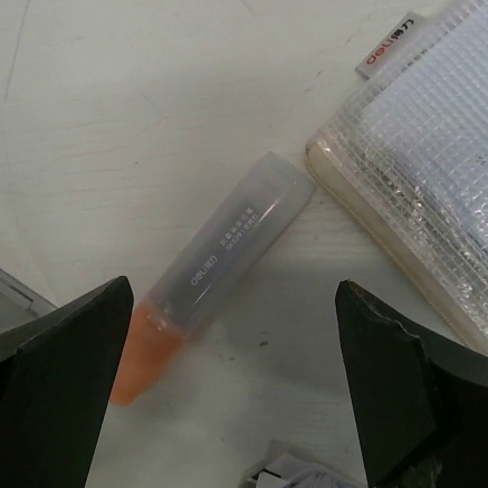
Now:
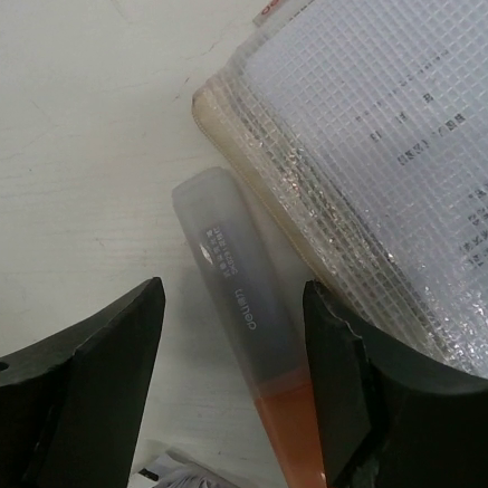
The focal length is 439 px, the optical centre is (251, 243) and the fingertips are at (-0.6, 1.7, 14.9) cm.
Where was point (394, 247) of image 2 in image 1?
out of view
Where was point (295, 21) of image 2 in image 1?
[409, 71]
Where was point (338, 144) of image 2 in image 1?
[466, 189]
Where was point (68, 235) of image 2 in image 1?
[177, 229]
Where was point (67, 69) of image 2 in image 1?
[181, 61]
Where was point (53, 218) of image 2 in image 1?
[160, 212]
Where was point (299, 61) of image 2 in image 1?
[417, 109]
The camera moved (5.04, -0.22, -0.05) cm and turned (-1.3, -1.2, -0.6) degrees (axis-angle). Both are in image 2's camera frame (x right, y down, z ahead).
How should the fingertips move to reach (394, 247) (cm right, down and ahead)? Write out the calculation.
In image 1: out of view, so can't triangulate
Estimated depth ≈ 13.1 cm
Right of the camera = (x - centre x) · depth / focal length = (394 - 251) · 13.1 / 439 = 4.3 cm
Down from the camera = (y - centre y) · depth / focal length = (247 - 243) · 13.1 / 439 = 0.1 cm
Offset = (right, down, depth) - fingertips = (4.3, 0.1, 13.1) - (-0.6, 1.7, 14.9) = (4.9, -1.6, -1.8) cm
Would closing now pinch that exact spot? no
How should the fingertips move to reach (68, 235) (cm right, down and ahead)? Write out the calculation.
In image 1: (177, 229)
Lens distortion: small
With the camera's turn undone = (177, 229) rotated by (1.3, 1.2, 0.6) degrees = (187, 218)
Shift in x = 187 - 68 = 119 px
Pixels from centre = 187 - 251 = -64 px
Depth = (focal length · move right - pixels from centre · move ahead) / shift = (439 · 5.04 - (-64) · (-0.05)) / 119 = (2212.56 - 3.2) / 119 = 2209.36 / 119 = 18.6 cm
Right of the camera = (x - centre x) · depth / focal length = (68 - 251) · 18.6 / 439 = -7.8 cm
Down from the camera = (y - centre y) · depth / focal length = (235 - 243) · 18.6 / 439 = -0.3 cm
Offset = (right, down, depth) - fingertips = (-7.8, -0.3, 18.6) - (-0.6, 1.7, 14.9) = (-7.2, -2.0, 3.7) cm
Would closing now pinch that exact spot? no
